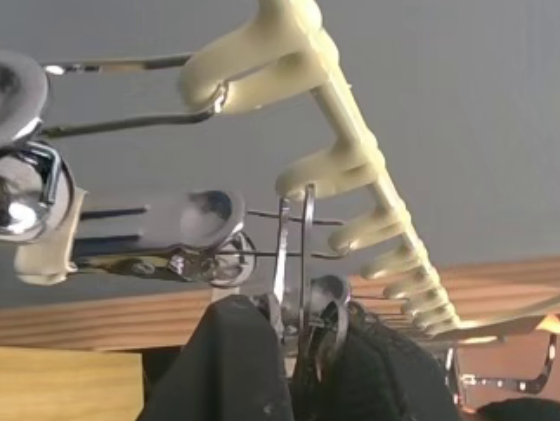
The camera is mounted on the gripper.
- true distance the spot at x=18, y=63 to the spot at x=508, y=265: 0.469 m
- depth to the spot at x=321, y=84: 0.124 m
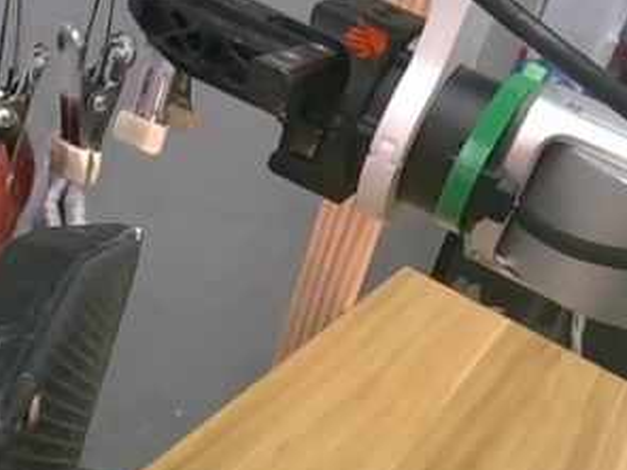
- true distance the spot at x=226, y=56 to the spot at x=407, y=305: 0.398 m
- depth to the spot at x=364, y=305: 0.624 m
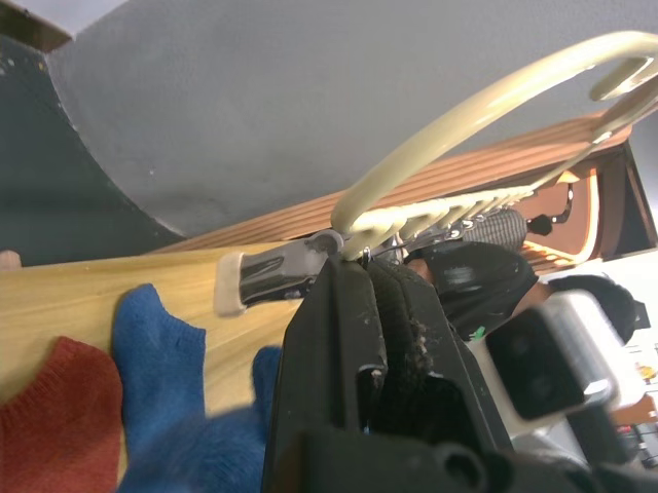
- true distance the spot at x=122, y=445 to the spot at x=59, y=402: 0.051 m
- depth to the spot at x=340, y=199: 0.085 m
